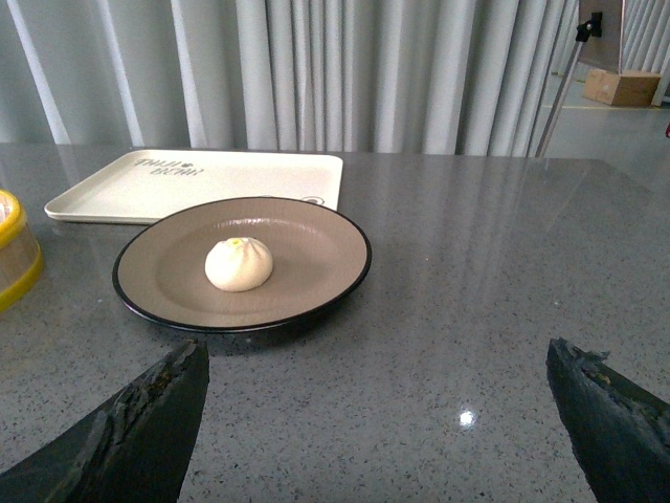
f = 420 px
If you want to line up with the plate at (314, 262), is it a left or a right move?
Left.
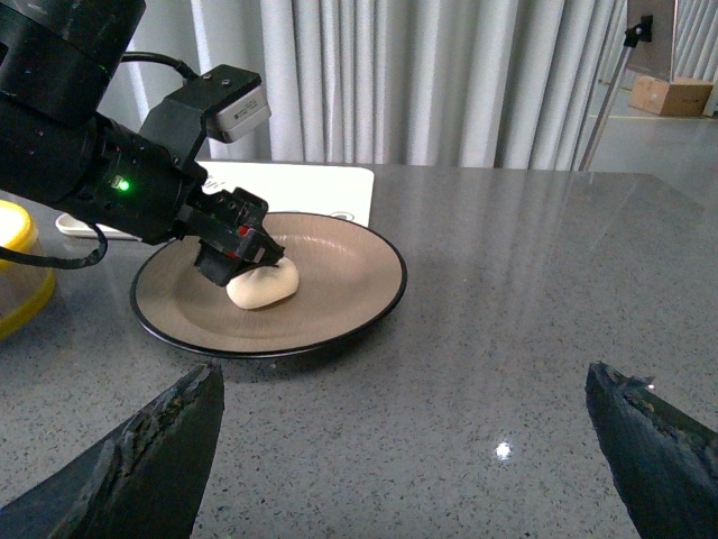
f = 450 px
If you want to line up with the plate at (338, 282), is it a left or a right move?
Left.
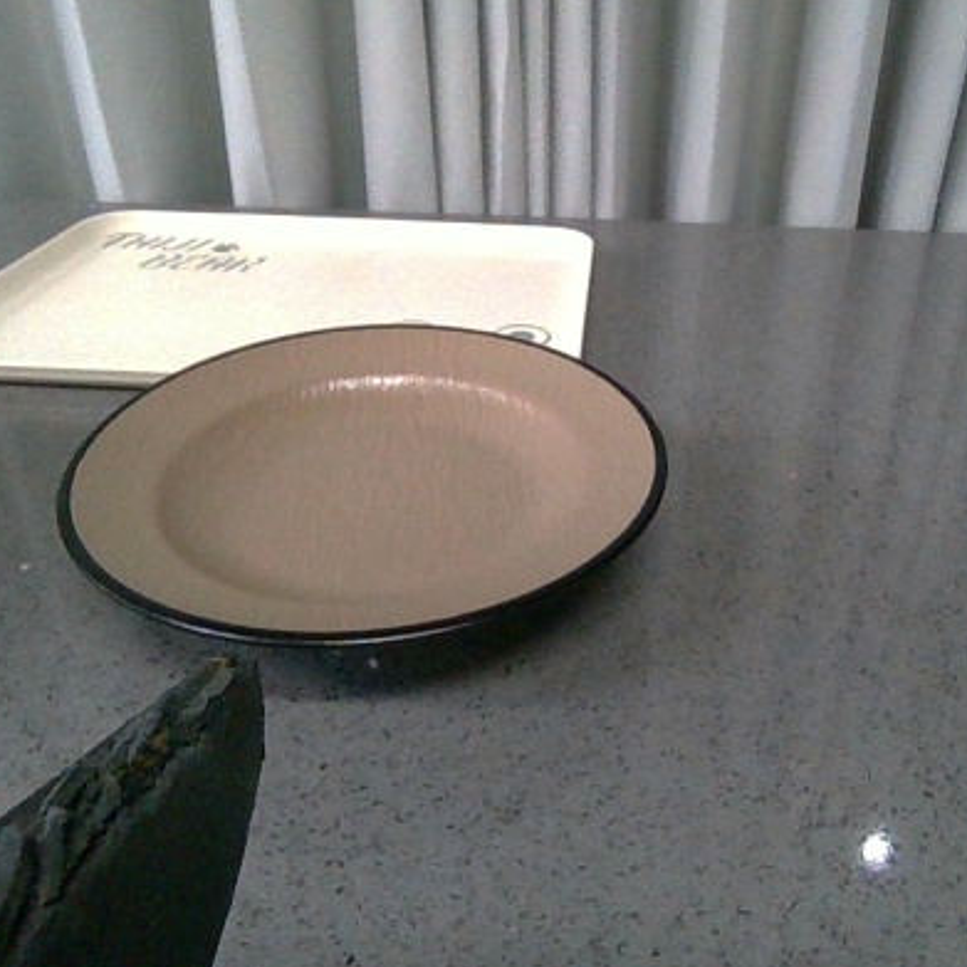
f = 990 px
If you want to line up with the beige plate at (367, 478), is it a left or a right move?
Left.
